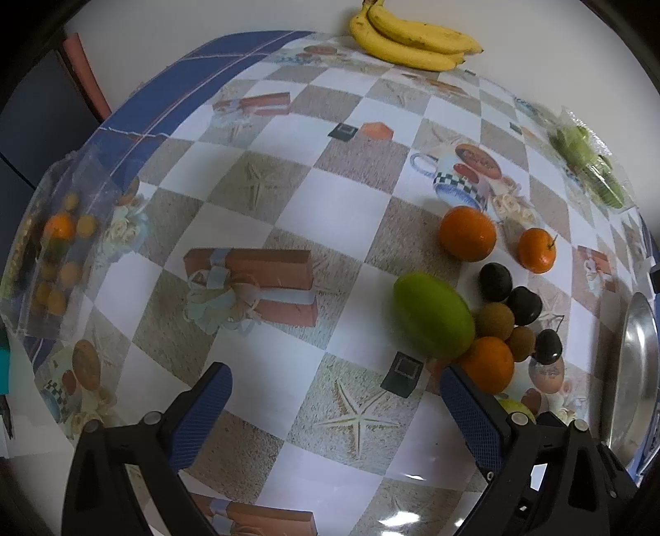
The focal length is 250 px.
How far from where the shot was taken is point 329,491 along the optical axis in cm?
12.2

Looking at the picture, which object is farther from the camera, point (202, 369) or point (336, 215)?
point (336, 215)

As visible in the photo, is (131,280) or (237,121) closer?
(131,280)

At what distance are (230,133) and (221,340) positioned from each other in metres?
0.193

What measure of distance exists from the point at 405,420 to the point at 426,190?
169mm

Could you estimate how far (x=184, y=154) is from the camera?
0.622 ft

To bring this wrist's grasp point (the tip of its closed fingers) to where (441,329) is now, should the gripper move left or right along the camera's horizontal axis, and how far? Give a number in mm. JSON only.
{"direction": "right", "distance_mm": 57}

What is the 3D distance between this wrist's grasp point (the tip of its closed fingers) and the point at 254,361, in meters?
0.051

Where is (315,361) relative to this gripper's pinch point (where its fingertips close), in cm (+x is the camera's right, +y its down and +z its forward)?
(-1.1, 0.7, 1.5)

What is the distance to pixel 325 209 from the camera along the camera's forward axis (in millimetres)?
174

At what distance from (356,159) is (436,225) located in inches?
3.31

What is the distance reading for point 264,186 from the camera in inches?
7.03

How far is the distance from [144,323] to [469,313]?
216 mm

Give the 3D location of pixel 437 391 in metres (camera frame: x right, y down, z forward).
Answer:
(0.065, 0.064, 0.141)

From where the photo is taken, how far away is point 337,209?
0.571 feet

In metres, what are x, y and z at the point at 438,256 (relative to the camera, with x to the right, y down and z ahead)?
(0.074, -0.024, 0.167)

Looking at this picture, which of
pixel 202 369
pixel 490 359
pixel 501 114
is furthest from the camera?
pixel 501 114

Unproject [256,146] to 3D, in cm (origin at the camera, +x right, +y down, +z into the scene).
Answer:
(-6.9, -12.8, 19.1)

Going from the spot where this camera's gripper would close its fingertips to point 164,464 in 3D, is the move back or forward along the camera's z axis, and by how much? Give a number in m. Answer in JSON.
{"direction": "back", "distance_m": 0.087}

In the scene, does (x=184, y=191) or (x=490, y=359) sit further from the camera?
(x=184, y=191)

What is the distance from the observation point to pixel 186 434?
6.3 centimetres

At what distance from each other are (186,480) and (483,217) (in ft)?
0.896

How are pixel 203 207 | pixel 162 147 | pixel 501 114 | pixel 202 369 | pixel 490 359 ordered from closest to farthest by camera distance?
pixel 490 359, pixel 202 369, pixel 203 207, pixel 162 147, pixel 501 114

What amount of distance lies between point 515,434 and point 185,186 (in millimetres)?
262

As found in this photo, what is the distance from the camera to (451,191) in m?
0.183

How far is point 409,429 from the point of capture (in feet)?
0.441

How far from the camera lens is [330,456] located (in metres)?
0.129
